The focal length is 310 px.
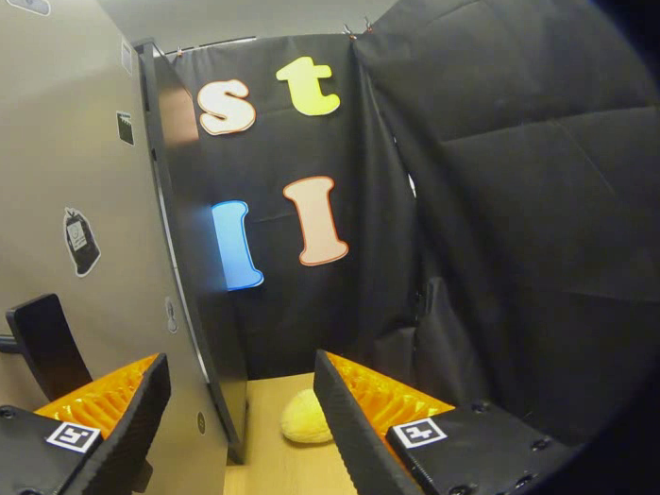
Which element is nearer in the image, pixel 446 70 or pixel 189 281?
pixel 189 281

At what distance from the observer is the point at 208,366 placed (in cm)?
38.6

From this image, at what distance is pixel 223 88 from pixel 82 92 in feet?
2.702

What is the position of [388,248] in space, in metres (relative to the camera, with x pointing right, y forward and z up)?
(0.197, 0.994, -0.007)

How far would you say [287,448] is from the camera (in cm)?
55.8

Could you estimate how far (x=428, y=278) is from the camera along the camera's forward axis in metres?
0.971

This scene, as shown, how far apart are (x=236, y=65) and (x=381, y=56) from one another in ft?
1.713

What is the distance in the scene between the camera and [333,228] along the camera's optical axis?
97.3 centimetres

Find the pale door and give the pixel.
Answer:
[10,196]

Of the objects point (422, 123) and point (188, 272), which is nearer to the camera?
point (188, 272)

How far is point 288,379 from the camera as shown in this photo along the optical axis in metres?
0.850

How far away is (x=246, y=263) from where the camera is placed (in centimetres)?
86.6

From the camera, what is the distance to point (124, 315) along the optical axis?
0.206 m

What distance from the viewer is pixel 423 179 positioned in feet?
2.890

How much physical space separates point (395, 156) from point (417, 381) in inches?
34.17

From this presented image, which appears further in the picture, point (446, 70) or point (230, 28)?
point (230, 28)

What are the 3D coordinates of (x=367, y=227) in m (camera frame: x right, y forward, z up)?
(0.129, 1.004, 0.074)

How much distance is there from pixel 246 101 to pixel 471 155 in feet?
2.374
